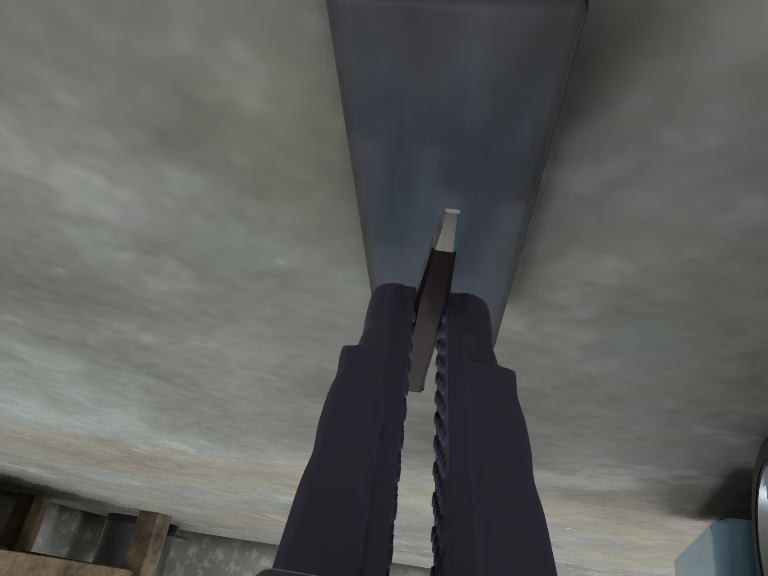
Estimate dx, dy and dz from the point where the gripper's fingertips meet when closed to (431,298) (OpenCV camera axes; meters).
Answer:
(0.000, -0.005, -0.018)

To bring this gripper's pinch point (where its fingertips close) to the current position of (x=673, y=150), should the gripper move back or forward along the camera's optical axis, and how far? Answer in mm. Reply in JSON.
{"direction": "forward", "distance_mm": 26}

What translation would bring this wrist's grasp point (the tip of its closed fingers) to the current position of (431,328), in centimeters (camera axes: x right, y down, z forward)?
(0.1, 0.3, -0.3)

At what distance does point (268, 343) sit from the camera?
0.406 meters

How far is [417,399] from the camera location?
0.462 meters

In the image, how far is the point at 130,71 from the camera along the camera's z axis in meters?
0.201

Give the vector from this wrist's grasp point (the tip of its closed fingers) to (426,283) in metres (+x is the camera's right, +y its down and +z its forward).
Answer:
(-0.002, -0.009, -0.024)

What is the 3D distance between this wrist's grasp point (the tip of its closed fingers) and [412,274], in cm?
6.7

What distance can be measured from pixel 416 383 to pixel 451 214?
0.096 m

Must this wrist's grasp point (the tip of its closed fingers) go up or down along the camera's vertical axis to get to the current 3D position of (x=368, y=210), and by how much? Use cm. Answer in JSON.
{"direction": "up", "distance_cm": 3.3}

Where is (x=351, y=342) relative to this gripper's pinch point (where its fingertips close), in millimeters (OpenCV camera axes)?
(-32, 26, 213)

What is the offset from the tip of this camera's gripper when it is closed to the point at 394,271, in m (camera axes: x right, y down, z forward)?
(-0.008, -0.014, 0.066)

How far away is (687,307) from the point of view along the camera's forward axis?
279 millimetres

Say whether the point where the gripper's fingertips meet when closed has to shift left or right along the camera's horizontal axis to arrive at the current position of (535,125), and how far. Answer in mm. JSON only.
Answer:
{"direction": "right", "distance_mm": 26}

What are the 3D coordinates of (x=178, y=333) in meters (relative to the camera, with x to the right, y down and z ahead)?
(-0.138, 0.030, 0.416)

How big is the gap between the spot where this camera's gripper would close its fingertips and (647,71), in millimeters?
90

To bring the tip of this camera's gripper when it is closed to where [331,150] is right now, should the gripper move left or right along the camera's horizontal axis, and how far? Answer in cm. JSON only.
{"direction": "left", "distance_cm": 3.0}

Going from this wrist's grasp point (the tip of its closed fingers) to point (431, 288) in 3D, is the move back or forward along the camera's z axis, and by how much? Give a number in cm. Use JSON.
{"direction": "back", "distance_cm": 2.2}
